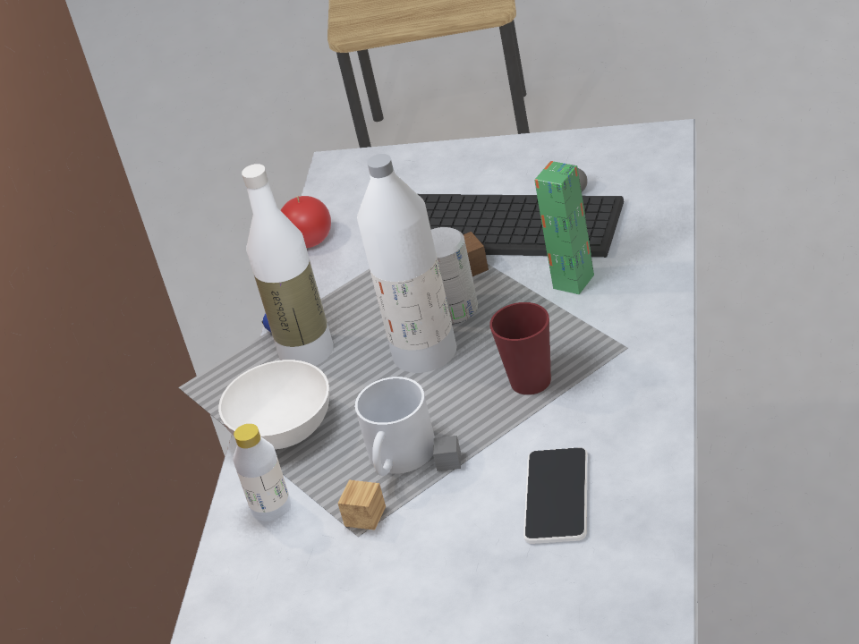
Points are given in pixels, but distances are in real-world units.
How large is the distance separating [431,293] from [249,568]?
0.43 m

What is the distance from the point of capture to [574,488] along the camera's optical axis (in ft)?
6.81

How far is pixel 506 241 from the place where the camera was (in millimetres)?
2470

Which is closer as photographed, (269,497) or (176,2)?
(269,497)

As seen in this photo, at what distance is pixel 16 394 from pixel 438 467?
641 millimetres

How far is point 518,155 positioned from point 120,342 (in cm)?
70.6

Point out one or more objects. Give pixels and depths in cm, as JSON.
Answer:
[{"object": "block", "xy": [446, 453], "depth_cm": 213.3}]

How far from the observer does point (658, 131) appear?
8.678 ft

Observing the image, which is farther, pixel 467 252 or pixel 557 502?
pixel 467 252

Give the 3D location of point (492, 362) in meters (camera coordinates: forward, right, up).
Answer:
(2.294, 0.083, -0.054)

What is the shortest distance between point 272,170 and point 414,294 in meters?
2.32

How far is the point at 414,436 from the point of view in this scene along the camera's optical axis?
2.13 metres

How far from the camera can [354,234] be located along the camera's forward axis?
2579mm

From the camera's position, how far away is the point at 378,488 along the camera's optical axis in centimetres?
209.3

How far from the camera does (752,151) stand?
416.1cm

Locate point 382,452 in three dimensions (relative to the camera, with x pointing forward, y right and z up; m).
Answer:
(2.144, -0.058, -0.160)

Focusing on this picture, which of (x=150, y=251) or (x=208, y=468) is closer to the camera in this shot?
(x=150, y=251)

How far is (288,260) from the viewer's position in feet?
7.37
